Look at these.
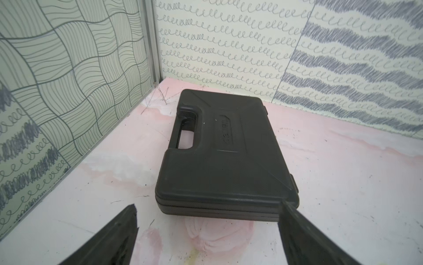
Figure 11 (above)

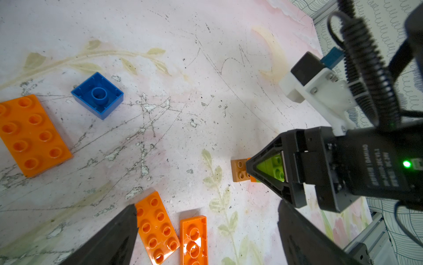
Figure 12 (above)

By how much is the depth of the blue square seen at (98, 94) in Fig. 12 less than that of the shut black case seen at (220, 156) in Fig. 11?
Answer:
0.060 m
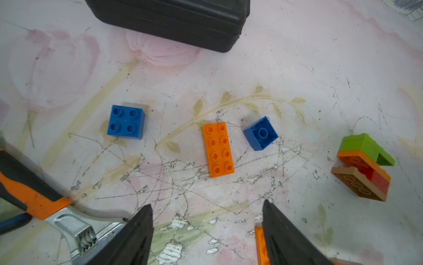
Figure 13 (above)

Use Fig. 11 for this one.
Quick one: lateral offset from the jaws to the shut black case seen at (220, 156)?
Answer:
0.017 m to the right
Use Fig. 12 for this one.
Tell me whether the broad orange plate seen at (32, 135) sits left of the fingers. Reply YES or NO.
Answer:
YES
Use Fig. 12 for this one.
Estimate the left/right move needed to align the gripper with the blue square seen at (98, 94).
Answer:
0.115 m to the left
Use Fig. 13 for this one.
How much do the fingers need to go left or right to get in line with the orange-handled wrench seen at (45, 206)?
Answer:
0.153 m to the left
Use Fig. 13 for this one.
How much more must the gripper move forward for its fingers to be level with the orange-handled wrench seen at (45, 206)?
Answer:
approximately 0.032 m
